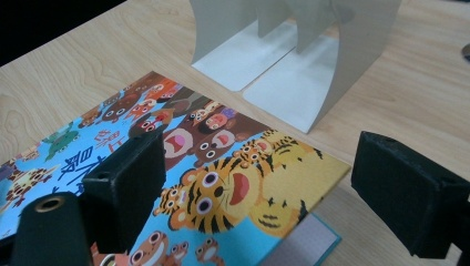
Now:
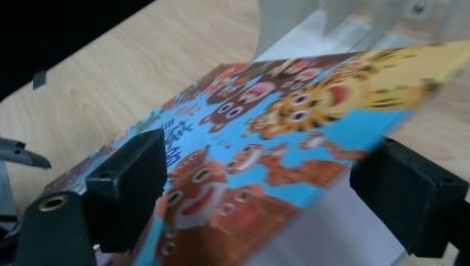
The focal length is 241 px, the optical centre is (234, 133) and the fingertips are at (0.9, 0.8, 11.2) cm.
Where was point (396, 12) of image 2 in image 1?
[327, 16]
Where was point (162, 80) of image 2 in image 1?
[98, 84]
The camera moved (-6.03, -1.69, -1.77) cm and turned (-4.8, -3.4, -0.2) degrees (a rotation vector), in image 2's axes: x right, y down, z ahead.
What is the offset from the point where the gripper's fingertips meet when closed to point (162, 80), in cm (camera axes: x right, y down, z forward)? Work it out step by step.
Same point in image 1: (98, 84)
Lens distortion: small
Without the rotation = (98, 84) rotated by (4.8, 3.4, 0.2) degrees = (114, 64)
Parallax in x = 114 - 162 = -48 px
Pixels from centre = 114 - 234 = -120 px
Depth = (focal length · move right - pixels from centre · move ahead) / parallax = (241 · (-6.03) - (-120) · (-1.77)) / (-48) = (-1453.23 - 212.4) / (-48) = -1665.63 / (-48) = 34.7 cm
Right of the camera = (x - centre x) · depth / focal length = (162 - 234) · 34.7 / 241 = -10.4 cm
Down from the camera = (y - centre y) · depth / focal length = (80 - 133) · 34.7 / 241 = -7.6 cm
Offset = (right, down, depth) - fingertips = (-10.4, -7.6, 34.7) - (0.9, 0.8, 11.2) = (-11.3, -8.4, 23.5) cm
Between the fingers? no
